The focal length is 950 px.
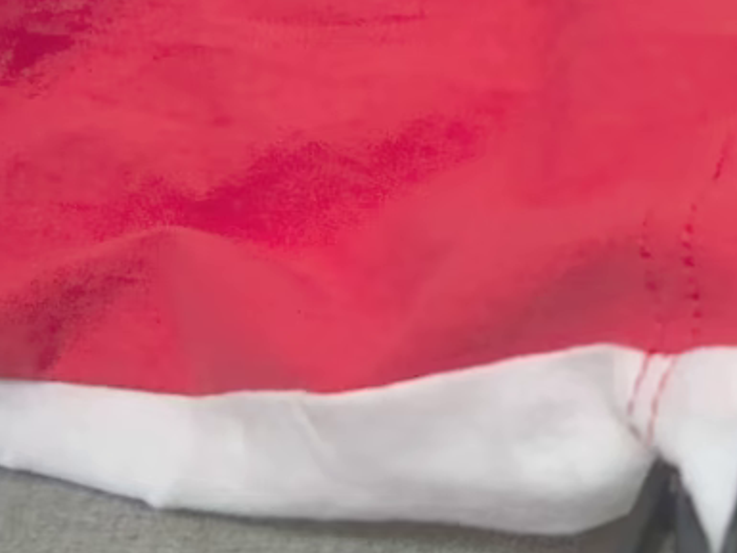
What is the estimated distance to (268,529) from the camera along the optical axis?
0.15 metres

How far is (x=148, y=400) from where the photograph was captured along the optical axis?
16.7 centimetres

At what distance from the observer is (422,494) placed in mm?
125

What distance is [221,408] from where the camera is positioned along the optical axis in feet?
0.51

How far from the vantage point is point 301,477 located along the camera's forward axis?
14.0cm

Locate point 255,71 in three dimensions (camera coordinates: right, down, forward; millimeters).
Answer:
(-18, -36, 191)

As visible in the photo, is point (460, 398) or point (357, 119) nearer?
point (460, 398)

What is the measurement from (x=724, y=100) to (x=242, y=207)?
86 millimetres

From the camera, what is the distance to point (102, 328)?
0.581 ft

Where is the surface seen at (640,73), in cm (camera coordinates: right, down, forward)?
(3.8, -3.0, 13.6)

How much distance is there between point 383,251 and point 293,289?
0.050ft

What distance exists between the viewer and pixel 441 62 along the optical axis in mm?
172

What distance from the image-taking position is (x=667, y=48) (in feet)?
0.45

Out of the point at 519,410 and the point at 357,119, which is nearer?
the point at 519,410

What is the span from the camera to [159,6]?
21.4cm

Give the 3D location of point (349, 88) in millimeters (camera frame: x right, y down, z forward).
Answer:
(-2, -32, 178)

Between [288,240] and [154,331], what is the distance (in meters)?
0.03

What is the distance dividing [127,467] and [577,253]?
0.09 meters

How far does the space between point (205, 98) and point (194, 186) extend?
0.071 feet
